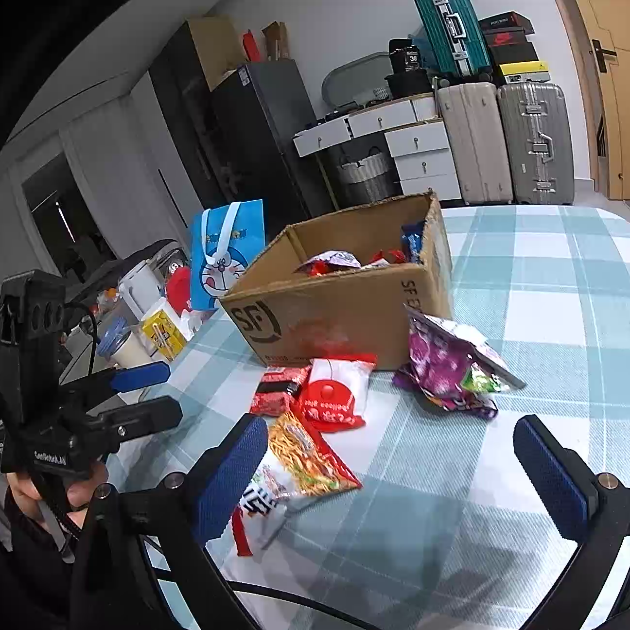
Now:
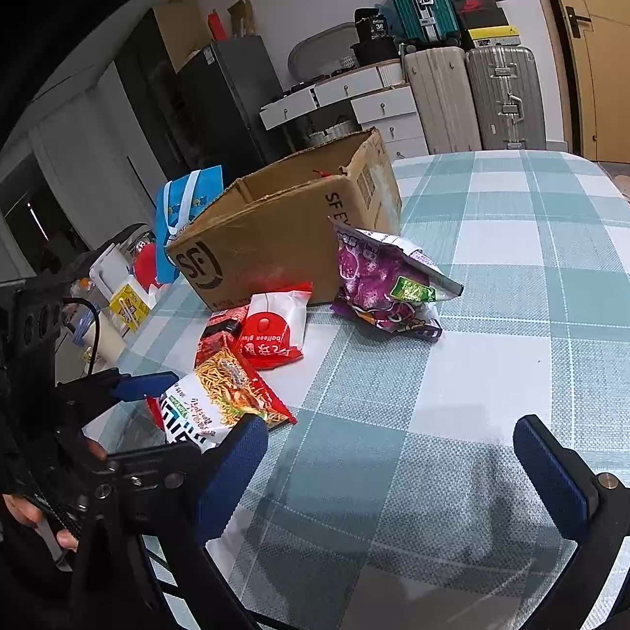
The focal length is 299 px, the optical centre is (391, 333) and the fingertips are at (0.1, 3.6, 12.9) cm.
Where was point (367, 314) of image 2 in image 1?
[435, 398]
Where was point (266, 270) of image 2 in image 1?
[328, 336]
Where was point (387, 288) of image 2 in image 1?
[457, 378]
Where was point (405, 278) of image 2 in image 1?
[474, 370]
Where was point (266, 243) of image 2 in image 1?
[332, 313]
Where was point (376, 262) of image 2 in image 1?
[446, 351]
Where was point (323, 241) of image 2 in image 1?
[393, 321]
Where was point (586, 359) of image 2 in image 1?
[617, 438]
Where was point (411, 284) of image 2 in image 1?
[480, 376]
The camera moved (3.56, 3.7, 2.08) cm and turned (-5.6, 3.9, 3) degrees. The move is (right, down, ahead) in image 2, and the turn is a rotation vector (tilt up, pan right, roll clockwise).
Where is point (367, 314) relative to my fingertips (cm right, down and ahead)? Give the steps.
Same point in image 1: (435, 398)
Lens distortion: small
Corrected for the turn = (435, 398) rotated by (5.6, -3.9, -3) degrees = (416, 366)
Disparity in y = 366 - 314 = 52 px
Pixels from centre = 366 - 333 = 33 px
Depth = (focal length * move down - pixels from centre * move ahead) / disparity = (299 * 3.7 - 33 * 2.08) / 52 = (1106.3 - 68.64) / 52 = 1037.66 / 52 = 20.0 cm
Right of the camera = (x - centre x) * depth / focal length = (367 - 391) * 20.0 / 299 = -1.6 cm
Down from the camera = (y - centre y) * depth / focal length = (314 - 333) * 20.0 / 299 = -1.3 cm
From the fingertips = (right, down, depth) - fingertips = (-1.6, -1.3, 20.0) - (0.1, 3.6, 12.9) = (-1.7, -4.9, 7.1) cm
Would closing now pinch that exact spot? no
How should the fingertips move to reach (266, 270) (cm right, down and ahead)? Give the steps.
Same point in image 1: (328, 336)
Lens distortion: too large to triangulate
Estimated depth ≈ 24.6 cm
Right of the camera ≈ -11.1 cm
Down from the camera ≈ -5.6 cm
From the fingertips = (right, down, depth) - fingertips = (-11.1, -5.6, 24.6) - (0.1, 3.6, 12.9) = (-11.2, -9.2, 11.7) cm
Would closing now pinch that exact spot? no
